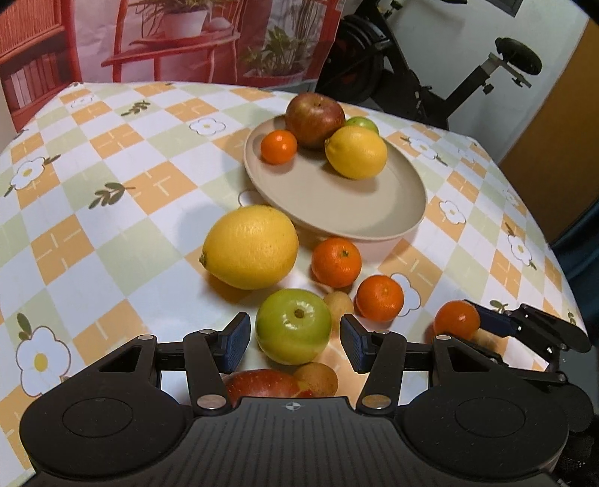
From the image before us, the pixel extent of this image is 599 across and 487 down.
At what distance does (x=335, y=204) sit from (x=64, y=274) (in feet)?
0.830

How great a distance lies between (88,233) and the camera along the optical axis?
0.637ft

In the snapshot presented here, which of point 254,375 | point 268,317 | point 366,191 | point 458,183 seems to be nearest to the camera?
point 254,375

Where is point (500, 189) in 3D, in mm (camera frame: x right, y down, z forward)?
(381, -118, 403)

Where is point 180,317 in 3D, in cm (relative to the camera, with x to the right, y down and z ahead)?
(-7.8, 4.4, 18.0)

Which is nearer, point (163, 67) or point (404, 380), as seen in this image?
point (404, 380)

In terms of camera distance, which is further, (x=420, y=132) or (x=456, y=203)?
(x=420, y=132)

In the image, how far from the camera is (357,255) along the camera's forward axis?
0.682 feet

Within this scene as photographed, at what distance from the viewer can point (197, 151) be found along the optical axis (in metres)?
0.276

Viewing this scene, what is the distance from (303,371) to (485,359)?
11.0 cm

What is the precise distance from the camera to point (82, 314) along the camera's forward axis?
0.159 meters

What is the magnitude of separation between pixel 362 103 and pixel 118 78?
1172mm

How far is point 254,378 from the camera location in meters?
0.121

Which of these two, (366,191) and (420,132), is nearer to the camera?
(366,191)

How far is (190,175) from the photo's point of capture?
25.4cm

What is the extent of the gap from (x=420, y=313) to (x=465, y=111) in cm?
139.3

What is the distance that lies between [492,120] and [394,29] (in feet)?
2.279

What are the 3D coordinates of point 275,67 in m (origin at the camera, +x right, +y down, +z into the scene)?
(-0.072, -0.737, 0.940)

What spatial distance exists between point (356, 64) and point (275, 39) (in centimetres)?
43.7

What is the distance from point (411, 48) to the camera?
41.79 inches

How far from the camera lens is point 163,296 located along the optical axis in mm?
184

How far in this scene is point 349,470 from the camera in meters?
0.039

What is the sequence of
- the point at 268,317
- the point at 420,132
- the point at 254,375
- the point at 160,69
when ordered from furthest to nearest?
the point at 160,69 → the point at 420,132 → the point at 268,317 → the point at 254,375
